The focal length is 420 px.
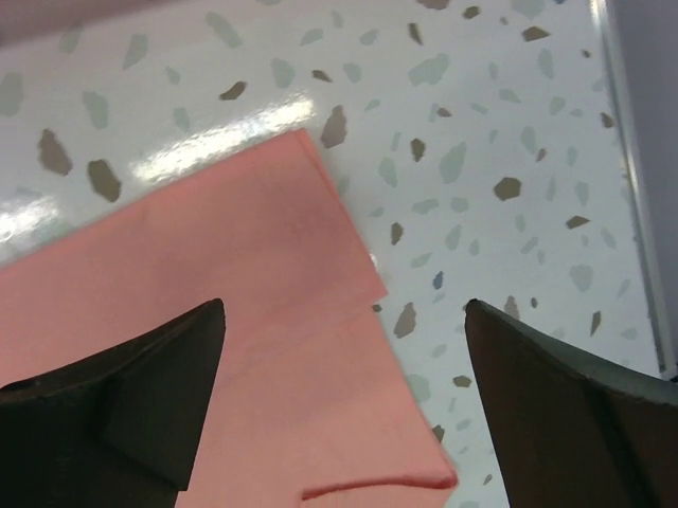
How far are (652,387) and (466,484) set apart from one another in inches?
10.14

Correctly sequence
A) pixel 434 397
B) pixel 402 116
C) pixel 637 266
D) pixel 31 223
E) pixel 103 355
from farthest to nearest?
pixel 637 266 → pixel 434 397 → pixel 402 116 → pixel 31 223 → pixel 103 355

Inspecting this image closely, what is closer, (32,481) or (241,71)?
(32,481)

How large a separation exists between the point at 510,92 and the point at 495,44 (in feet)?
0.092

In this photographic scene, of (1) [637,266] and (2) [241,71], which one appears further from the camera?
(1) [637,266]

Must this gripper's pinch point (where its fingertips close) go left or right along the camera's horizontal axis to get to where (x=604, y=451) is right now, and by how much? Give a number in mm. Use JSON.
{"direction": "right", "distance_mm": 44}

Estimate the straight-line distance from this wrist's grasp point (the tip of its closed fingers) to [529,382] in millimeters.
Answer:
69

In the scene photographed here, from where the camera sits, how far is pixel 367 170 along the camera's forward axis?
0.230 m

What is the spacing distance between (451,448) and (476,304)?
0.591ft

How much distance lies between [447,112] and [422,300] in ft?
0.361

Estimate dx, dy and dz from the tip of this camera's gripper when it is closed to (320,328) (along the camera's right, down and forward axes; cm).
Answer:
(-1.4, 2.1, 8.9)

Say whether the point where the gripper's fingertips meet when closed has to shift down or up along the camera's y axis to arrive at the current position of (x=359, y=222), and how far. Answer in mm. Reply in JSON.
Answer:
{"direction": "up", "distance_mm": 39}

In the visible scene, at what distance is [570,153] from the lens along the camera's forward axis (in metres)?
0.263

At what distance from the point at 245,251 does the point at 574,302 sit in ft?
0.733

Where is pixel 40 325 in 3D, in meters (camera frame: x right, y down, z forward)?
(-0.149, 0.031, 0.200)

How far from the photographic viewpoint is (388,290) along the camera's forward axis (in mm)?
246

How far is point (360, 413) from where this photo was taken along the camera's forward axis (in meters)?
0.256

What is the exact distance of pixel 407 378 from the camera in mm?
260

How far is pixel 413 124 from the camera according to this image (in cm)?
23.2

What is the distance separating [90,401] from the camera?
72mm

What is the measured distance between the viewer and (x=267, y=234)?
0.726ft

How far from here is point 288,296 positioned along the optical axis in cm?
23.0

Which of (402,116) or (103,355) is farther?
(402,116)

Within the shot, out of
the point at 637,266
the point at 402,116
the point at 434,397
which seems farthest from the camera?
the point at 637,266

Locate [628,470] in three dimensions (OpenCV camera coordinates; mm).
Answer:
(44, 33, 64)

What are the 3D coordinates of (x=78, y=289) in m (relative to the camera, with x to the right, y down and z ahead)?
(-0.131, 0.014, 0.201)

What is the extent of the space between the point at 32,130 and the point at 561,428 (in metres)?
0.230
